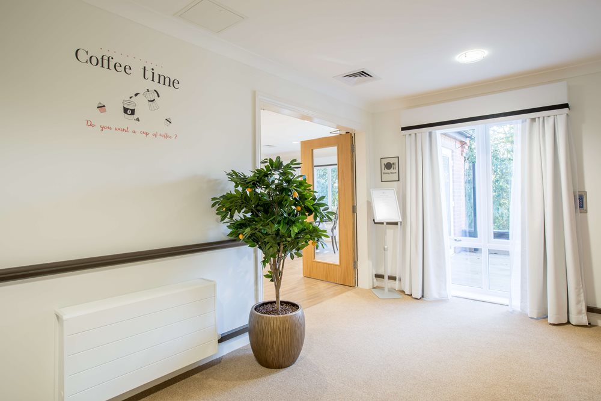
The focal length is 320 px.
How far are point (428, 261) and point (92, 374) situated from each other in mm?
3414

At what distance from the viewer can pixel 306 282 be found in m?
4.71

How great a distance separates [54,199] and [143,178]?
19.4 inches

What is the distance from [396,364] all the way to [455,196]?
2.54m

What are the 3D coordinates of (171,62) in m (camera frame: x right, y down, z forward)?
(-0.91, -0.97, 2.25)

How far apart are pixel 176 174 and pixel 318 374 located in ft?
5.67

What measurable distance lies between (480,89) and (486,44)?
1.10 m

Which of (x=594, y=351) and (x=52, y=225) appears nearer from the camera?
(x=52, y=225)

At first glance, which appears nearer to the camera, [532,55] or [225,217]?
[225,217]

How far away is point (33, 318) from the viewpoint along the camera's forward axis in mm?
1630

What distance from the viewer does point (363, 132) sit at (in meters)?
4.29

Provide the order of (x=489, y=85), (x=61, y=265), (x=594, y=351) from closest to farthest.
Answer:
(x=61, y=265), (x=594, y=351), (x=489, y=85)

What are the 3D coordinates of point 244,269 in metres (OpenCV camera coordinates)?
(-0.47, 0.58, 2.70)

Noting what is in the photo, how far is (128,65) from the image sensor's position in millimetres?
2021

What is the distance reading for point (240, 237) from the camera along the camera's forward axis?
2246 mm

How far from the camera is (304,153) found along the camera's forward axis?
489 cm

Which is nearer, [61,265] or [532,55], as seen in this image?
[61,265]

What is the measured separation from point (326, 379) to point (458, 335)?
55.3 inches

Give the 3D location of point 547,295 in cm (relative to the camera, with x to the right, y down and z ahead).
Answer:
(245, 94, 317)

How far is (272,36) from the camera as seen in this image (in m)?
2.45

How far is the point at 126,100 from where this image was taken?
2.01m

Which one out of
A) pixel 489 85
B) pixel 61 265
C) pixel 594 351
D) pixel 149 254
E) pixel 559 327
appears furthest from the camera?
pixel 489 85

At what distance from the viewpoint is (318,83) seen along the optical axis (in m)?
3.42
